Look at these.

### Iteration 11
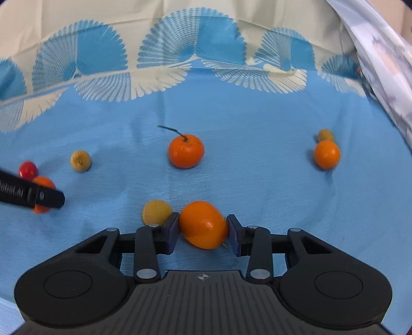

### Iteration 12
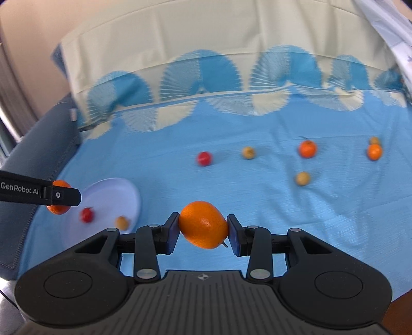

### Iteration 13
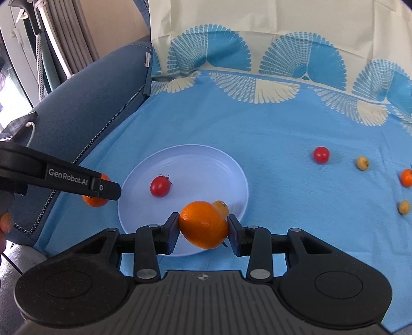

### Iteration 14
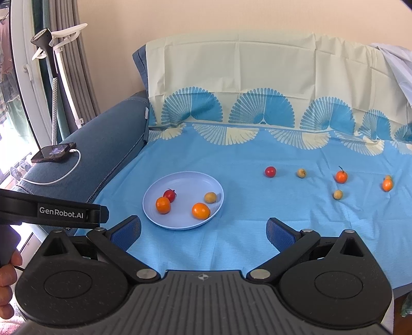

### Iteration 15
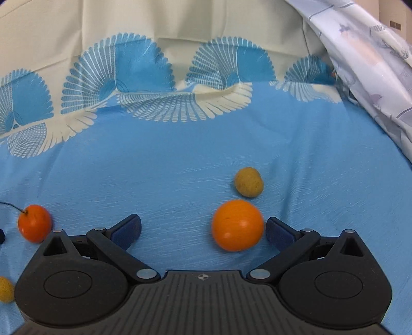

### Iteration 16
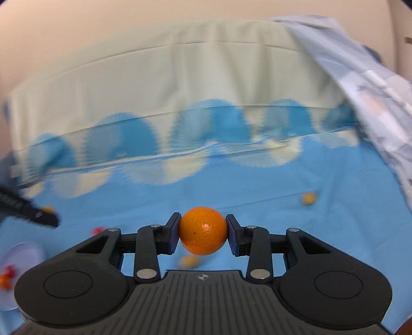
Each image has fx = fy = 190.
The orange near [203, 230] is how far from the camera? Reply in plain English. I'd estimate 11.5 cm.
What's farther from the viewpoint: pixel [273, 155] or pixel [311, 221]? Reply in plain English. Pixel [273, 155], I'd say.
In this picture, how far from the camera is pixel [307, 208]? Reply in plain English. Around 34.8 cm.
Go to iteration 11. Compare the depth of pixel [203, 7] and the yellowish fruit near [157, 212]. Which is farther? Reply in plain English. It's pixel [203, 7].
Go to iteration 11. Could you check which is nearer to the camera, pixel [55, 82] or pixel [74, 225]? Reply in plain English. Pixel [74, 225], I think.
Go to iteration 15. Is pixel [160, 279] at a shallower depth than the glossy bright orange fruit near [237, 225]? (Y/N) Y
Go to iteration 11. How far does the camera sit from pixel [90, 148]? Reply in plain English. The camera is 21.8 cm from pixel [90, 148].
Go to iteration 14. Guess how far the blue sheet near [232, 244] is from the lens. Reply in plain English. Estimated at 36.1 cm.
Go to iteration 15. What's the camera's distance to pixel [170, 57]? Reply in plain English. I'd say 33.8 cm.
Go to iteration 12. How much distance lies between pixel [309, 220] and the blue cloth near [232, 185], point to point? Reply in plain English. Somewhere around 15.4 cm.
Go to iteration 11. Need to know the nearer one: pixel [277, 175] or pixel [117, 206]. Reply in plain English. Going with pixel [117, 206].
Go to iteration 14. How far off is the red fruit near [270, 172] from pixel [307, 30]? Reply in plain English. Approximately 62.6 cm.
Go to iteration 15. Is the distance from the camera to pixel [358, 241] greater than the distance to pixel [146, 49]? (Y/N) N
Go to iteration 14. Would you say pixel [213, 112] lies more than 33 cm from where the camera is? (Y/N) Y
